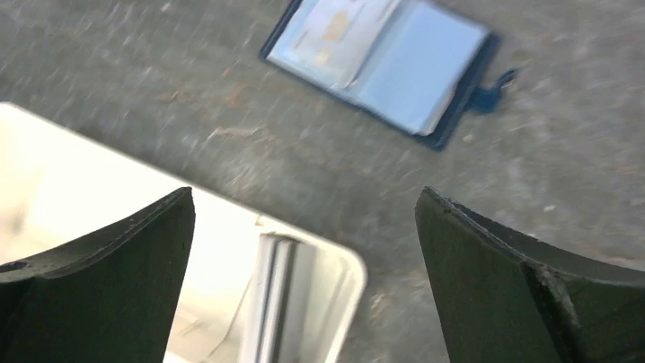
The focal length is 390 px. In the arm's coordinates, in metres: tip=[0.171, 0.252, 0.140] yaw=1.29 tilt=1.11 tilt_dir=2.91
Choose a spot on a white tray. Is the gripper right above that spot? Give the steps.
White tray: pixel (37, 187)
Where the gripper would land: (326, 214)
Gap right in the picture ~ -0.227 m
Gap up in the picture ~ 0.023 m
Picture right, in the arm's axes = (cos(yaw), sin(yaw)) = (cos(1.29), sin(1.29)) = (0.277, 0.961)
Picture up, in the arm's axes = (-sin(yaw), cos(yaw)) = (-0.961, 0.277)
Move = gap right * picture right + gap up * picture up = -0.227 * (0.277, 0.961) + 0.023 * (-0.961, 0.277) = (-0.085, -0.212) m
Goal = tip + move = (0.171, 0.252) + (-0.085, -0.212) = (0.086, 0.040) m
Length of the move = sqrt((-0.085)**2 + (-0.212)**2) = 0.228 m
Lined up (within 0.02 m)? 0.228 >= 0.02, so no
